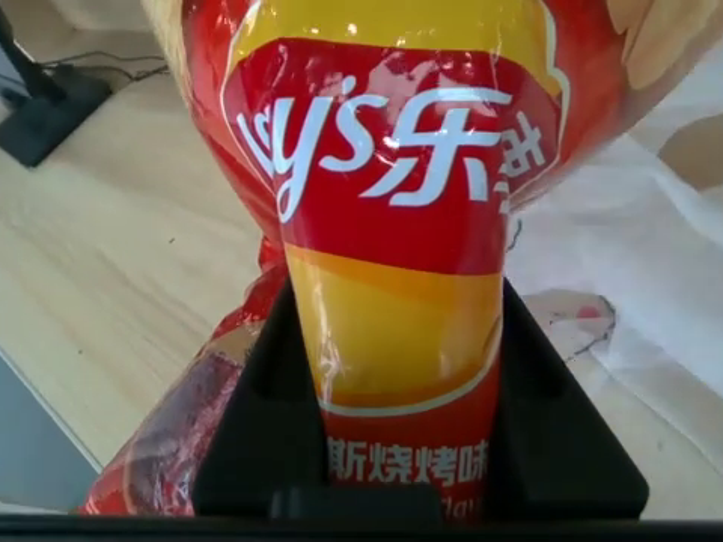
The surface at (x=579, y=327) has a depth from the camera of 29 centimeters.
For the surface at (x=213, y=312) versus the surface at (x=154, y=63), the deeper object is the surface at (x=154, y=63).
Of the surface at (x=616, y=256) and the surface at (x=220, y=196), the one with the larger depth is the surface at (x=220, y=196).
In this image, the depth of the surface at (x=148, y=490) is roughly 10 centimeters.
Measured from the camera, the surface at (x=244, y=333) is 11 centimeters away.
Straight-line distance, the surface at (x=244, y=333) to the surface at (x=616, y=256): 22 centimeters.
